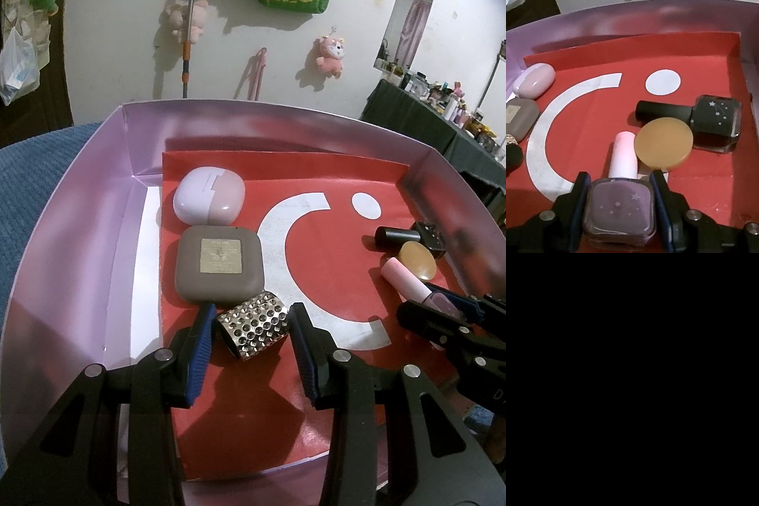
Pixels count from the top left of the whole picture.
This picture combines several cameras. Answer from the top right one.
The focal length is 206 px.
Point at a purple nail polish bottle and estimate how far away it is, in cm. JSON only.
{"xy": [620, 206], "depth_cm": 9.3}
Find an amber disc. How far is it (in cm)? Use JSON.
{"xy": [664, 144], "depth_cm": 12.5}
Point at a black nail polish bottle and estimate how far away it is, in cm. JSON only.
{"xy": [716, 122], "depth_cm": 12.1}
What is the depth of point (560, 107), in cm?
20.1
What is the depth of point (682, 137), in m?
0.124
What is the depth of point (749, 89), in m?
0.150
